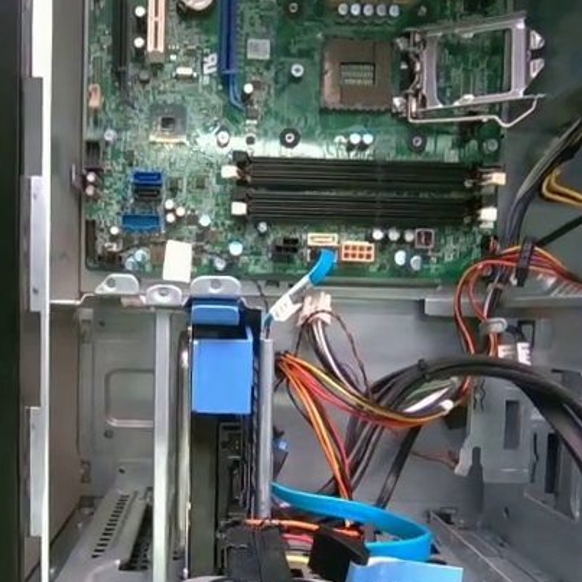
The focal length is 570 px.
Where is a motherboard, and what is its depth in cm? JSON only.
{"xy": [253, 142], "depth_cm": 33.0}
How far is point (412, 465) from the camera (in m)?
0.357
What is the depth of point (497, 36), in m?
0.320
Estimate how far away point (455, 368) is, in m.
0.288
